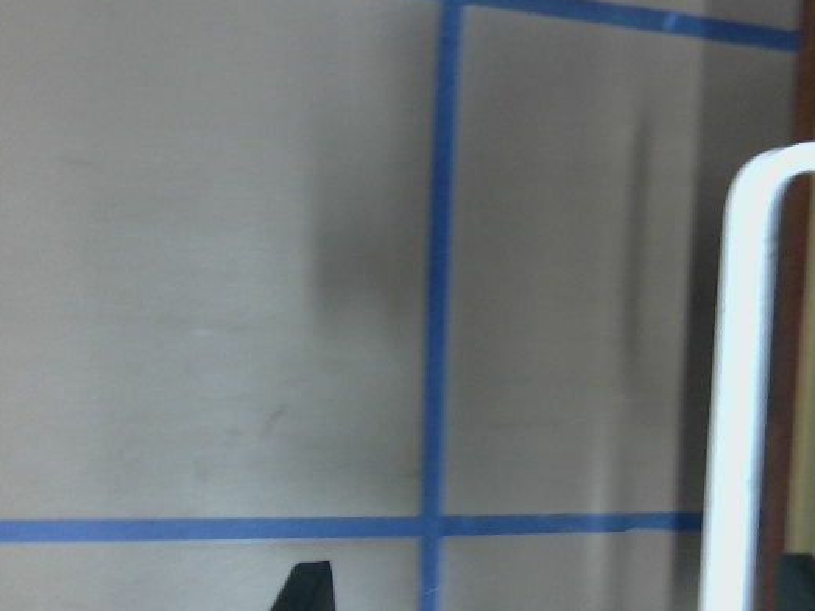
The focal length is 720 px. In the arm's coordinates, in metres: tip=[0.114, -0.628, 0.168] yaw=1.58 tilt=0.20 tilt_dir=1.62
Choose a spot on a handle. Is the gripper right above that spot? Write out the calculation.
Handle: at (748, 245)
Going straight down, the gripper lands at: (445, 401)
Error right in the picture ≈ 0.070 m
Error up in the picture ≈ 0.071 m
Picture right, in the arm's axes = (cos(yaw), sin(yaw)) = (cos(1.58), sin(1.58)) = (-0.009, 1.000)
Picture up, in the arm's axes = (-sin(yaw), cos(yaw)) = (-1.000, -0.009)
Move = error right × picture right + error up × picture up = 0.070 × (-0.009, 1.000) + 0.071 × (-1.000, -0.009) = (-0.072, 0.069) m
Target = tip + move = (0.114, -0.628) + (-0.072, 0.069) = (0.042, -0.559) m
Length of the move = √((-0.072)² + 0.069²) = 0.100 m
Lined up (within 0.02 m)? 0.100 ≥ 0.02, so no
